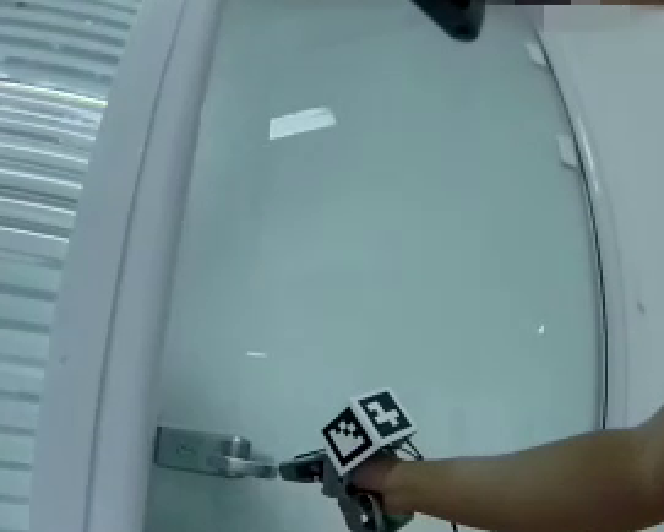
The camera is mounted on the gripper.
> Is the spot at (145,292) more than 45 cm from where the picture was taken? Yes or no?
no
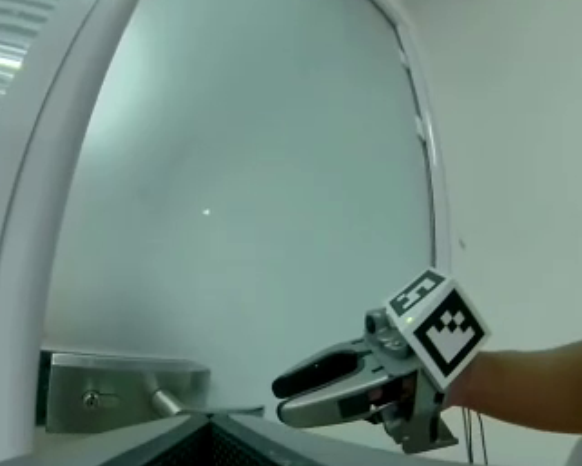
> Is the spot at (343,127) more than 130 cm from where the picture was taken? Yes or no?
no
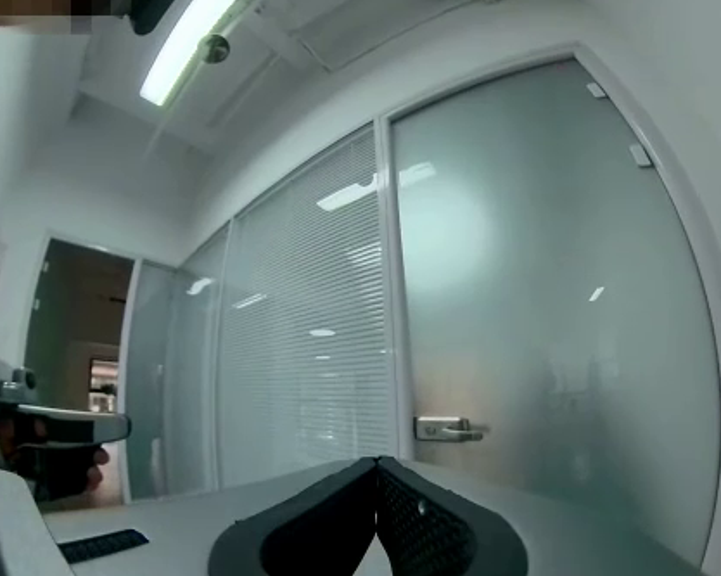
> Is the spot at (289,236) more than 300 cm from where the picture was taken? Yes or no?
no
